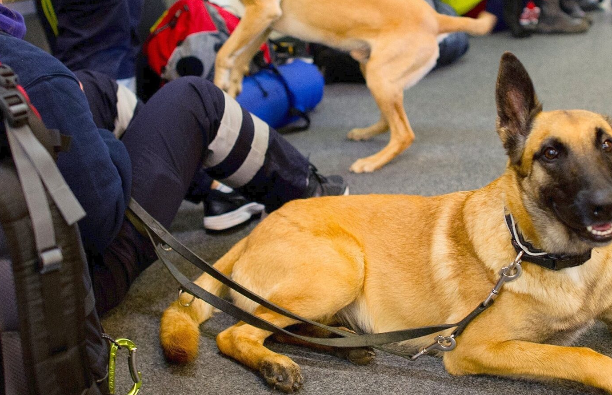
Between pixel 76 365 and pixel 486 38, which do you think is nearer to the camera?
pixel 76 365

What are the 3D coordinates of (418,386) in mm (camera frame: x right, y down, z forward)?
(279, 457, 1595)

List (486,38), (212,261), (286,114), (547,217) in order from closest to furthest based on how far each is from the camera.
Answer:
(547,217)
(212,261)
(286,114)
(486,38)

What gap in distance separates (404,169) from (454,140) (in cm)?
47

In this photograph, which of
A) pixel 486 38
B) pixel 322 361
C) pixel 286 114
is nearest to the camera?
pixel 322 361

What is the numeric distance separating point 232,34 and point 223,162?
1414 mm

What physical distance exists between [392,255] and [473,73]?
3447mm

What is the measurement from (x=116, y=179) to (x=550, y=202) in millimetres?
1008

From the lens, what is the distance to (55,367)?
3.57 ft

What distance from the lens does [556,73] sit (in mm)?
4473

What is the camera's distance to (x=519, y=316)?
4.91 ft

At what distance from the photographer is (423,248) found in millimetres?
1704

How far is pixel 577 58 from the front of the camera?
4888 millimetres

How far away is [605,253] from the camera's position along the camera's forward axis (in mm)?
1492

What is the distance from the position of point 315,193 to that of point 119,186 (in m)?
0.96

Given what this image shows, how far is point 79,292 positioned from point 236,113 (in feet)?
3.68

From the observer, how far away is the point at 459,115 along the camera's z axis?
379 cm

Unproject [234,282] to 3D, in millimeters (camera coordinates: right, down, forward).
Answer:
(-165, 198, 1573)

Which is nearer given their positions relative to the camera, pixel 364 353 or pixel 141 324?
pixel 364 353

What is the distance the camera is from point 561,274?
148 cm

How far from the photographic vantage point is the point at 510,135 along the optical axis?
155cm

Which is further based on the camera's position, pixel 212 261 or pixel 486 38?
pixel 486 38

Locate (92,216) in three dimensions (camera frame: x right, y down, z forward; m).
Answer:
(-0.48, 0.04, 1.54)
